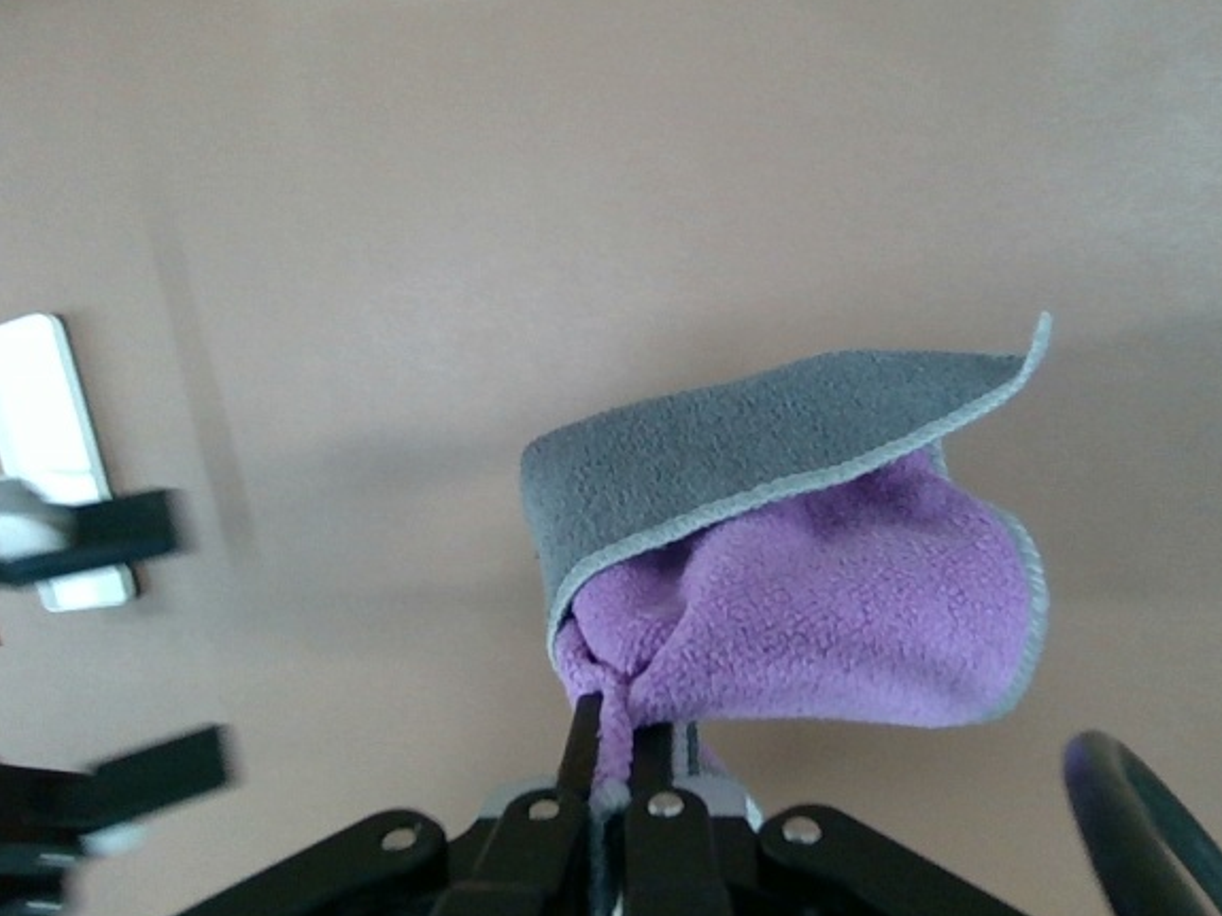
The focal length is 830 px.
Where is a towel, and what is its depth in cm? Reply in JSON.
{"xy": [764, 547], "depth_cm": 15.6}
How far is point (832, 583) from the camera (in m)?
0.149
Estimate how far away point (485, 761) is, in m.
0.558
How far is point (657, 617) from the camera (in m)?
0.150
